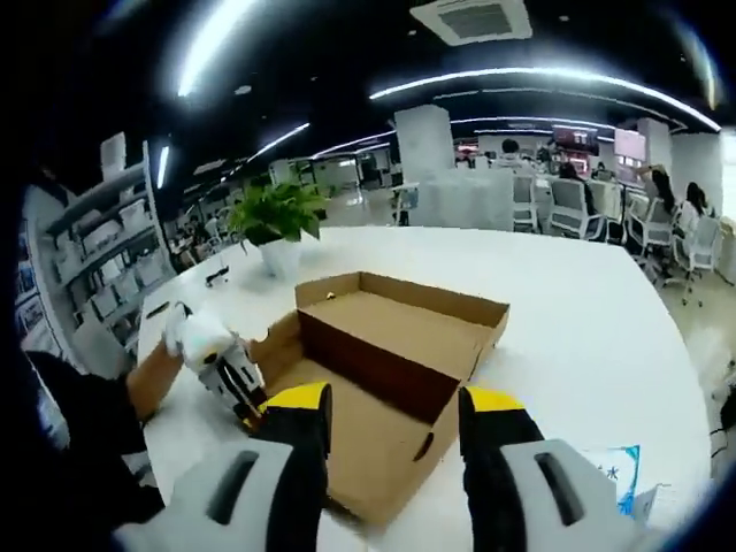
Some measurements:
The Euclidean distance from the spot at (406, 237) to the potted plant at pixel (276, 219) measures 499 mm.
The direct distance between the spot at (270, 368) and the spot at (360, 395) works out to 154 mm.
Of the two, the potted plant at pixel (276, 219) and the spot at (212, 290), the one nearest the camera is the potted plant at pixel (276, 219).
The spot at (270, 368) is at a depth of 344 mm.
